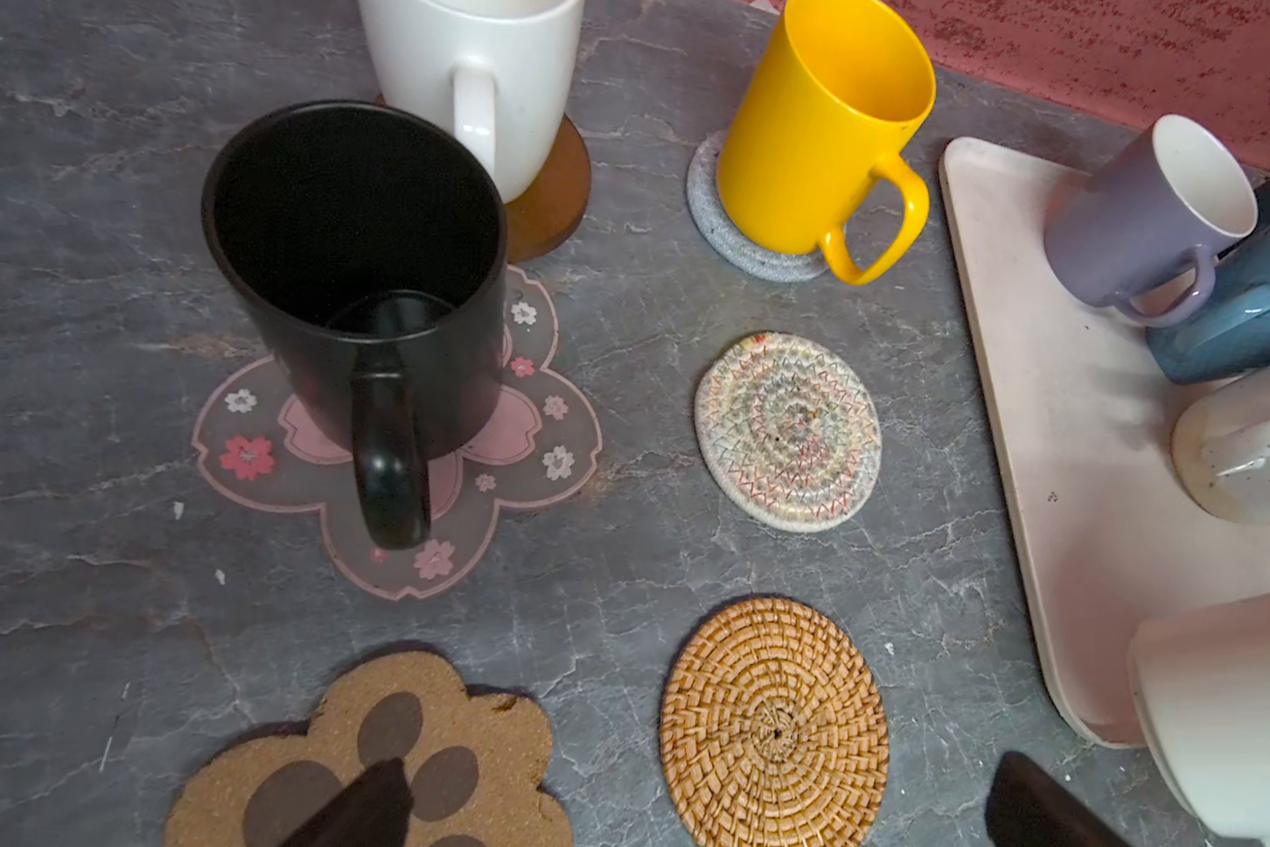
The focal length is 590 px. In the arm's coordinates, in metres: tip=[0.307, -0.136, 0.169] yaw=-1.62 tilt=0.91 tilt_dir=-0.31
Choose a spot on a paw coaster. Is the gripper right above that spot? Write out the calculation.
Paw coaster: at (484, 752)
Spot straight below the gripper: (570, 752)
Gap right in the picture: about -0.032 m
Gap up in the picture: about 0.001 m
Picture right, in the arm's axes = (cos(yaw), sin(yaw)) = (cos(-1.62), sin(-1.62)) = (-0.049, -0.999)
Picture up, in the arm's axes = (-sin(yaw), cos(yaw)) = (0.999, -0.049)
Move = gap right * picture right + gap up * picture up = -0.032 * (-0.049, -0.999) + 0.001 * (0.999, -0.049) = (0.003, 0.032) m
Target = tip + move = (0.307, -0.136) + (0.003, 0.032) = (0.310, -0.104) m
Length of the move = sqrt(0.003^2 + 0.032^2) = 0.032 m
Lined up (within 0.02 m)? 0.032 >= 0.02, so no
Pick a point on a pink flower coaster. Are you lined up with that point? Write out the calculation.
Pink flower coaster: at (527, 450)
Spot straight below the gripper: (570, 752)
Gap right in the picture: about -0.028 m
Gap up in the picture: about 0.116 m
Picture right, in the arm's axes = (cos(yaw), sin(yaw)) = (cos(-1.62), sin(-1.62)) = (-0.049, -0.999)
Picture up, in the arm's axes = (-sin(yaw), cos(yaw)) = (0.999, -0.049)
Move = gap right * picture right + gap up * picture up = -0.028 * (-0.049, -0.999) + 0.116 * (0.999, -0.049) = (0.117, 0.022) m
Target = tip + move = (0.307, -0.136) + (0.117, 0.022) = (0.424, -0.114) m
Length of the move = sqrt(0.117^2 + 0.022^2) = 0.119 m
Lined up (within 0.02 m)? 0.119 >= 0.02, so no
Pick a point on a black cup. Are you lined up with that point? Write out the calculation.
Black cup: at (357, 279)
Spot straight below the gripper: (570, 752)
Gap right in the picture: about -0.103 m
Gap up in the picture: about 0.170 m
Picture right, in the arm's axes = (cos(yaw), sin(yaw)) = (cos(-1.62), sin(-1.62)) = (-0.049, -0.999)
Picture up, in the arm's axes = (-sin(yaw), cos(yaw)) = (0.999, -0.049)
Move = gap right * picture right + gap up * picture up = -0.103 * (-0.049, -0.999) + 0.170 * (0.999, -0.049) = (0.175, 0.095) m
Target = tip + move = (0.307, -0.136) + (0.175, 0.095) = (0.482, -0.041) m
Length of the move = sqrt(0.175^2 + 0.095^2) = 0.199 m
Lined up (within 0.02 m)? 0.199 >= 0.02, so no
